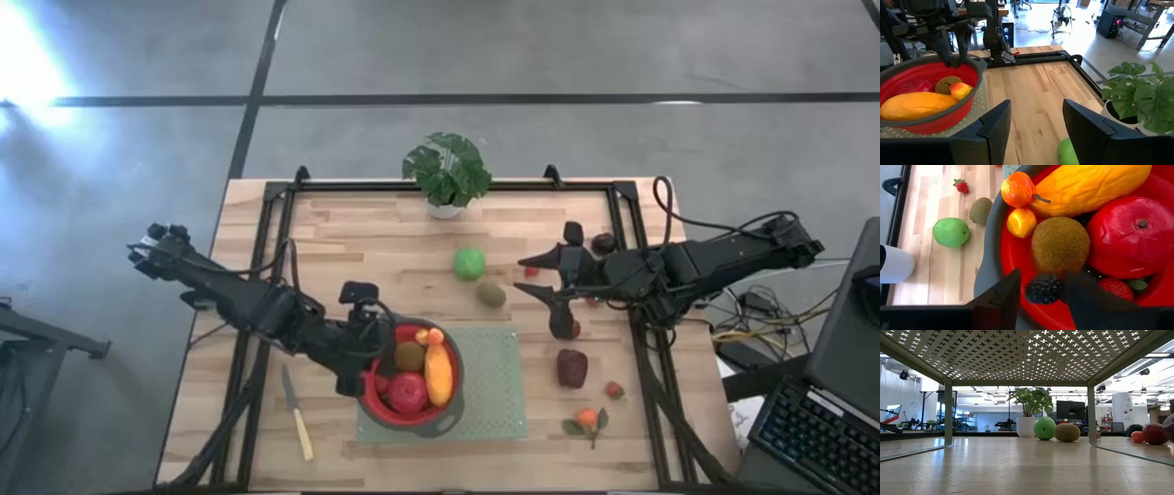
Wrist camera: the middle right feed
Before I do anything, I need to know how wide the dark berry near (1043, 288) is. Give it in inches.
1.0 inches
How much distance separates the camera from the dark berry near (1043, 288)?
(A) 10.9 inches
(B) 2.4 inches
(C) 3.9 inches
(D) 6.6 inches
(C) 3.9 inches
The kiwi near (1060, 247) is how far from the dark berry near (1043, 288)?
(A) 8.1 inches
(B) 1.6 inches
(C) 2.7 inches
(D) 4.7 inches
(B) 1.6 inches
